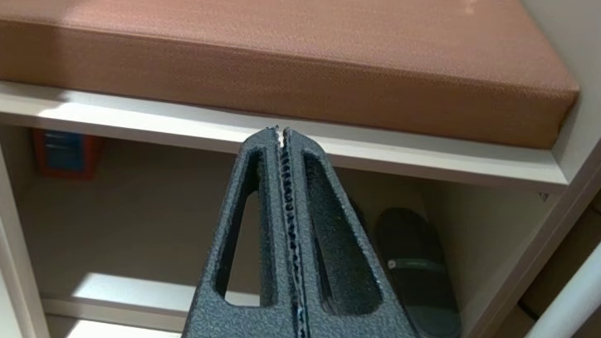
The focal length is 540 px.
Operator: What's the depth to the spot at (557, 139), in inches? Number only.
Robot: 27.0
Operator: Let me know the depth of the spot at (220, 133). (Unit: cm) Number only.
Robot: 61.6
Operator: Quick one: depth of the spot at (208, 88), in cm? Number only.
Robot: 62.5
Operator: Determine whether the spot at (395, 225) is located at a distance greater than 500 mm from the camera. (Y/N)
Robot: Y
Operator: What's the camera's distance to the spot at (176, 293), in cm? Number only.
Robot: 85.7
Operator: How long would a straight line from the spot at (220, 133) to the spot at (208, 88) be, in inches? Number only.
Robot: 2.2
